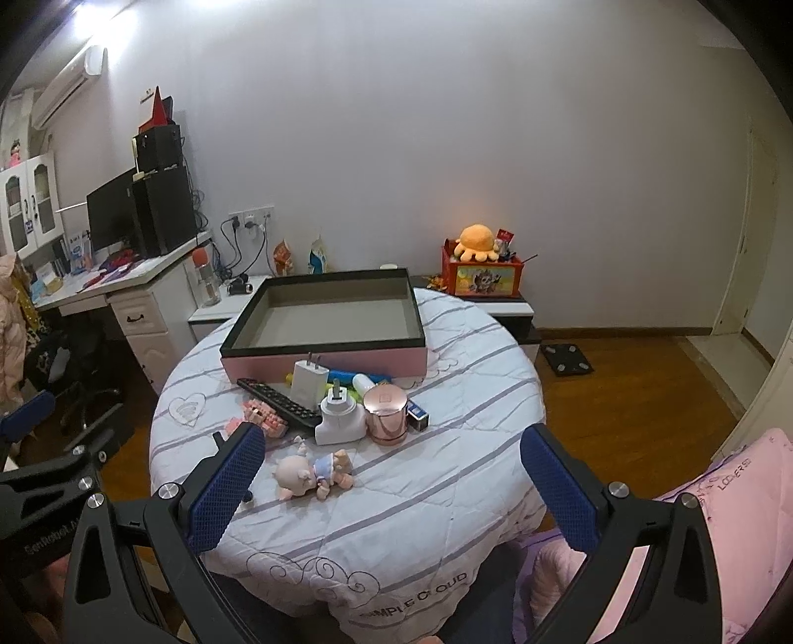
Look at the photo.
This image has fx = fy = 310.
Tell me the move, in the camera's own directions (left/right, up/down, forward/back), that brings the striped white cloth @ (392,551) to where the copper cup @ (384,401) is. Use inches. No need to be exact.
left: 0 in, up: 5 in, forward: 4 in
In the image, is the striped white cloth @ (392,551) up or down from the black remote?
down
Is the copper cup less than 1 in wide from edge to edge? True or false?
false
is the striped white cloth @ (392,551) farther from the camera than the black remote or closer? one word please
closer
